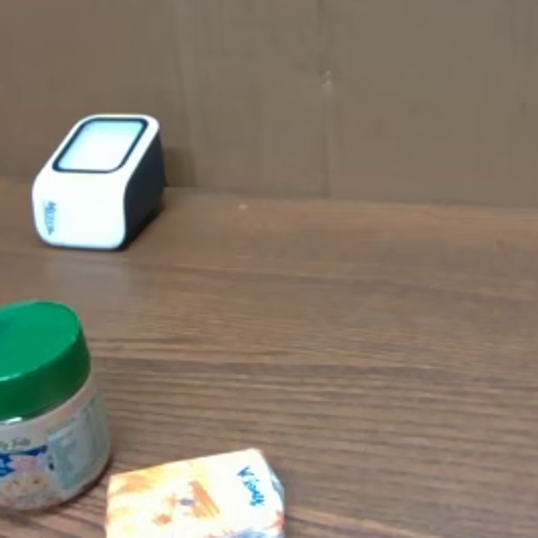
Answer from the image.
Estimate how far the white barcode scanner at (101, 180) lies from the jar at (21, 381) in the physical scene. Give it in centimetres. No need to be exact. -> 30 centimetres
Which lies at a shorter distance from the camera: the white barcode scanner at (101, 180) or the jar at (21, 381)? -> The jar
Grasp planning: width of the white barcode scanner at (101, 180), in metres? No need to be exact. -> 0.11 metres
